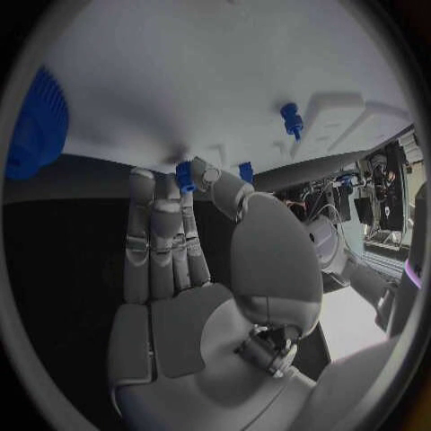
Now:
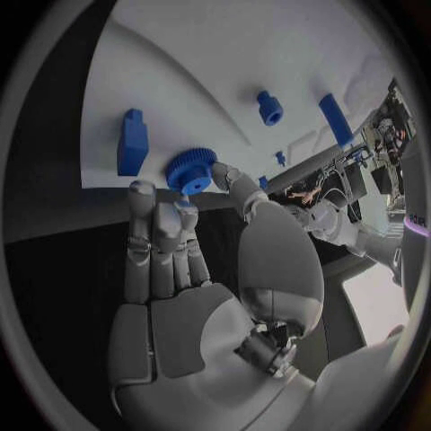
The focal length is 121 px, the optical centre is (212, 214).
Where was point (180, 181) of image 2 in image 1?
moved
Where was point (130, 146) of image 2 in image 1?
moved
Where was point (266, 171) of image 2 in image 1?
[253, 154]
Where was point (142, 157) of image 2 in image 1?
moved
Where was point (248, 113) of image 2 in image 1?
moved
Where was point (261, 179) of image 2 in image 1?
[243, 166]
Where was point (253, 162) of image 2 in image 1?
[228, 104]
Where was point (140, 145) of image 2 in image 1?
moved
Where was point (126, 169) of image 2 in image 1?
moved
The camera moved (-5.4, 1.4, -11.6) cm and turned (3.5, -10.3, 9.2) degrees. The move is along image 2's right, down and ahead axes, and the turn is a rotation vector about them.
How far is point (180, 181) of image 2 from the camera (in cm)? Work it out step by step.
Same point in image 1: it moved, so can't triangulate
Depth by eye ≈ 11.9 cm
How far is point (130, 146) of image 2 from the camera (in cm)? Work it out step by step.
Same point in image 1: it moved, so can't triangulate
Depth by eye ≈ 4.4 cm
